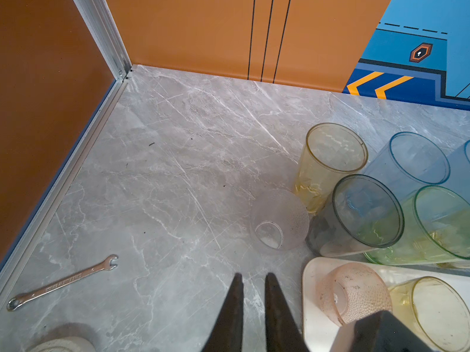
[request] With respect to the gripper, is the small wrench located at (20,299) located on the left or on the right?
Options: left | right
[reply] left
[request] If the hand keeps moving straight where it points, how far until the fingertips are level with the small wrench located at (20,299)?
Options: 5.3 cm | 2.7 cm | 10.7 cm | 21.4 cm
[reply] 10.7 cm
